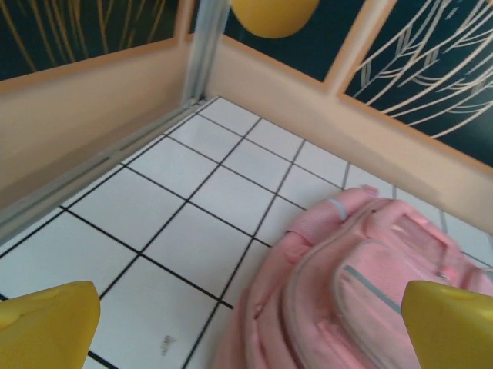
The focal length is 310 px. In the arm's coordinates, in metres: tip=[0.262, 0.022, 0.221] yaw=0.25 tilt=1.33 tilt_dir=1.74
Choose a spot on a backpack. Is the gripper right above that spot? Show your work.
Backpack: at (370, 284)
Going straight down, the gripper lands: below the image
Offset right in the image ≈ 0.155 m
Offset up in the image ≈ 0.099 m
Image right, in the arm's axes = (cos(yaw), sin(yaw)) = (cos(0.25), sin(0.25)) = (0.969, 0.247)
Image up, in the arm's axes = (-sin(yaw), cos(yaw)) = (-0.247, 0.969)
Move = offset right × image right + offset up × image up = 0.155 × (0.969, 0.247) + 0.099 × (-0.247, 0.969) = (0.126, 0.134) m
Goal = tip + move = (0.262, 0.022) + (0.126, 0.134) = (0.388, 0.156) m
Distance to move = √(0.126² + 0.134²) = 0.184 m
Lined up (within 0.02 m)? 0.184 ≥ 0.02, so no
